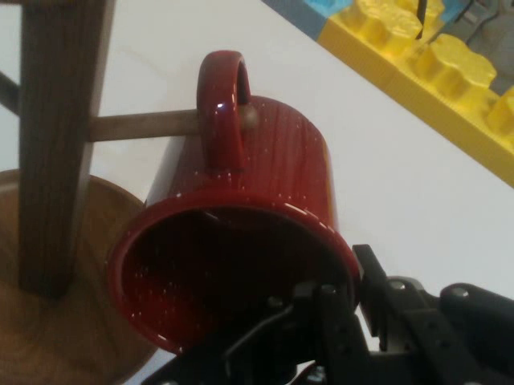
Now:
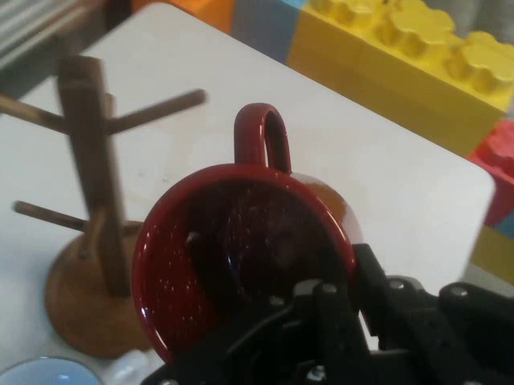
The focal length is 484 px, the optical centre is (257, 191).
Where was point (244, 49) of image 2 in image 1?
[275, 18]
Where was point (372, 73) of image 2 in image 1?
hidden
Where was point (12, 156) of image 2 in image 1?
out of view
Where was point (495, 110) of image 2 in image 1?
out of view
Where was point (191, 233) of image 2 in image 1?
moved
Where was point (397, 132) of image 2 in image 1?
[459, 157]
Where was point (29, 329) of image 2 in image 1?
out of view
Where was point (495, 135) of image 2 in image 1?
out of view
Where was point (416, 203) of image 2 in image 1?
[490, 248]
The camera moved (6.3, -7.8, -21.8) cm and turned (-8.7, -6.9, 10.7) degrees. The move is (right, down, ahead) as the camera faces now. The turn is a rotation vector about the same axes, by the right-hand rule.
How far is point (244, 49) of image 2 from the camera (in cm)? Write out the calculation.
Match in image 1: (275, 18)
Lens distortion: small
Corrected for the turn = (275, 18) rotated by (8.7, 6.9, -10.7) degrees = (295, -78)
Parallax in y = -78 - 49 = -127 px
Pixels from centre = -78 - 191 = -269 px
Depth = (focal length * move down - pixels from centre * move ahead) / parallax = (484 * (-7.8) - (-269) * (-21.8)) / (-127) = (-3775.2 - 5864.2) / (-127) = -9639.4 / (-127) = 75.9 cm
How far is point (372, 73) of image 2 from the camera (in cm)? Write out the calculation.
Match in image 1: hidden, so can't triangulate
Depth by eye ≈ 100.5 cm
